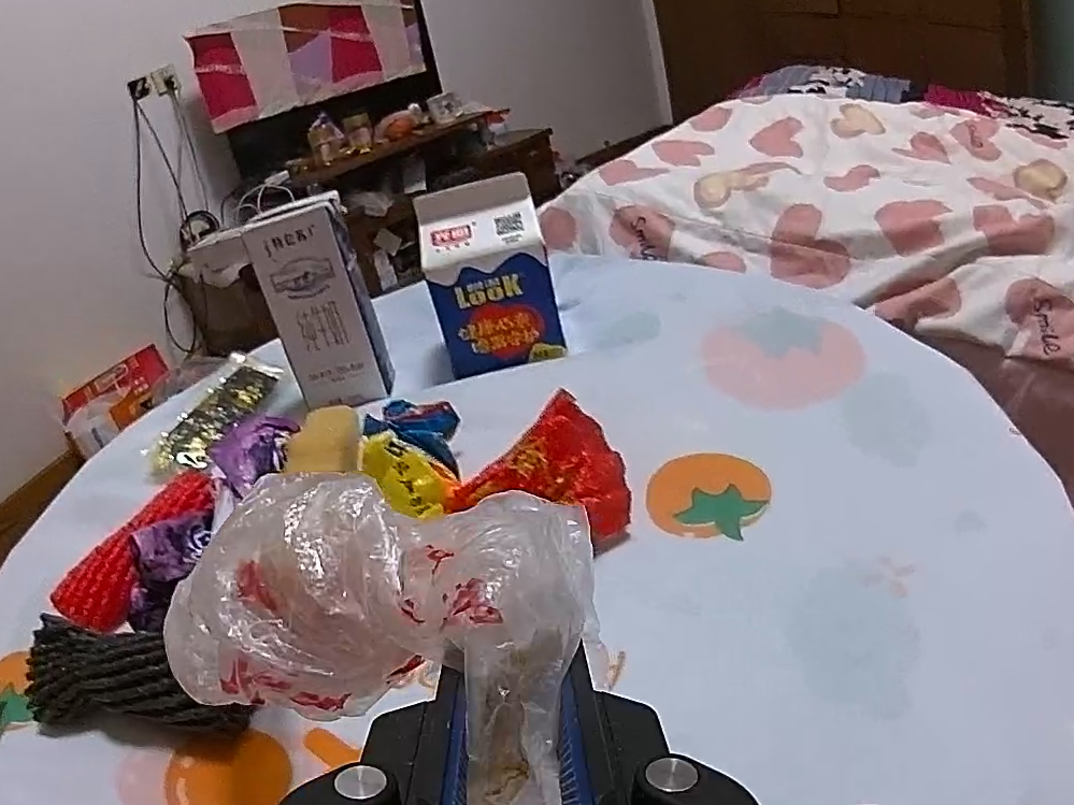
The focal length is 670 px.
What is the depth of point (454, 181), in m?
2.16
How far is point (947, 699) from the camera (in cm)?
17.0
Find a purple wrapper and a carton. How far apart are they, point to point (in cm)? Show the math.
Purple wrapper: pixel (252, 449), depth ≈ 33.2 cm
Carton: pixel (485, 256), depth ≈ 36.7 cm
Gap across the image ≈ 16.6 cm
Depth gap = 36.7 - 33.2 = 3.5 cm
Total distance = √(gap across the image² + depth gap²) = √(16.6² + 3.5²) = 17.0 cm
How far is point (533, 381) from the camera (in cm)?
37.8
